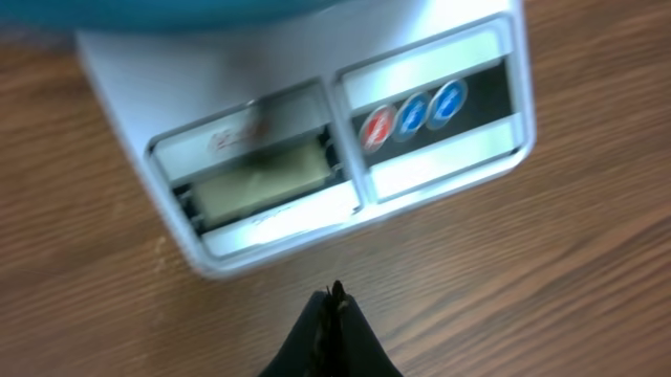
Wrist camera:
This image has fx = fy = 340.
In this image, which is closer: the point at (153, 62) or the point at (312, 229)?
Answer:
Of the point at (312, 229) and the point at (153, 62), the one nearer the lens is the point at (153, 62).
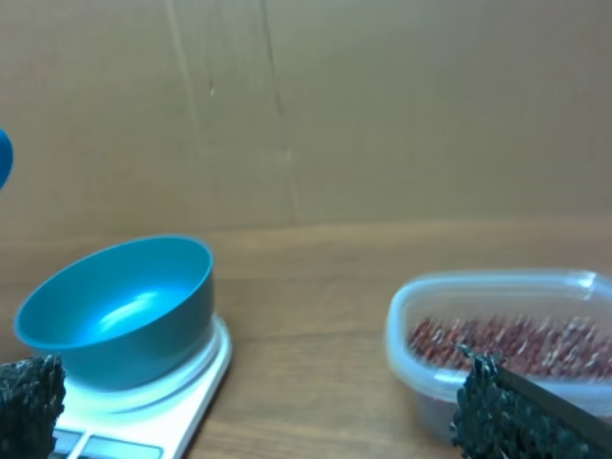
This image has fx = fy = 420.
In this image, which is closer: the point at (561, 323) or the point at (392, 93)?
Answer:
Of the point at (392, 93) and the point at (561, 323), the one nearer the lens is the point at (561, 323).
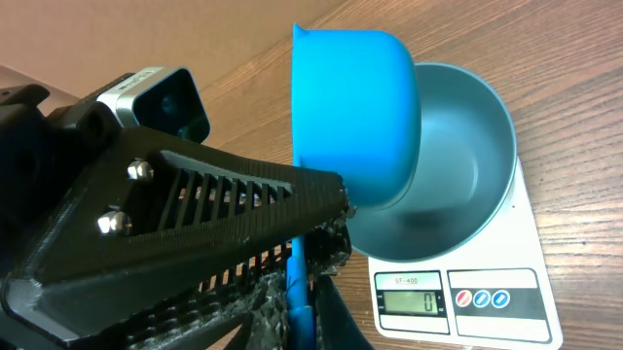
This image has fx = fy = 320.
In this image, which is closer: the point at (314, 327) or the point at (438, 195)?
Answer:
Of the point at (438, 195) and the point at (314, 327), the one nearer the lens is the point at (314, 327).
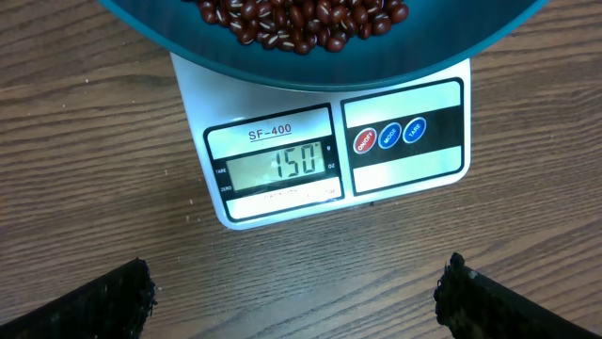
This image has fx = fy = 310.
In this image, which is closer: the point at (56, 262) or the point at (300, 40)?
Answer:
Of the point at (300, 40) and the point at (56, 262), the one nearer the lens is the point at (300, 40).
